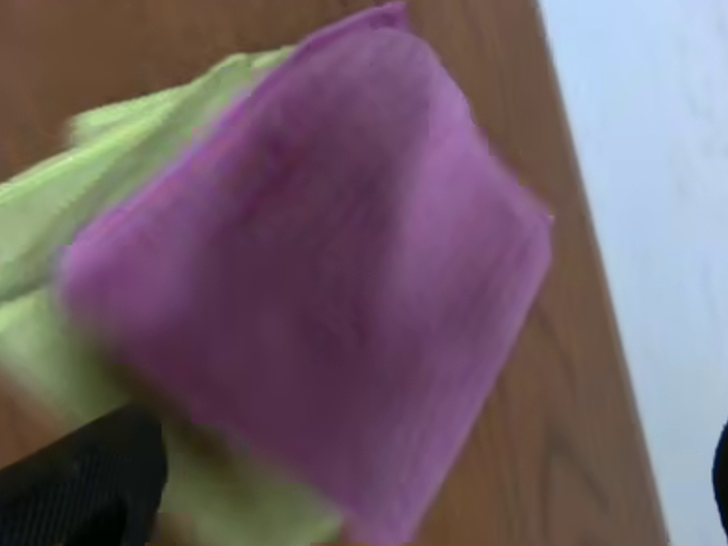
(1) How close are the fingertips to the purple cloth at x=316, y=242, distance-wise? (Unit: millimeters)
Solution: Around 111 millimetres.
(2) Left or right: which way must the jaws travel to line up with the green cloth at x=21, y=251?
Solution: Left.
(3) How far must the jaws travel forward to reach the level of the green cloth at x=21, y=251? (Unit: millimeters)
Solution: Around 88 millimetres.
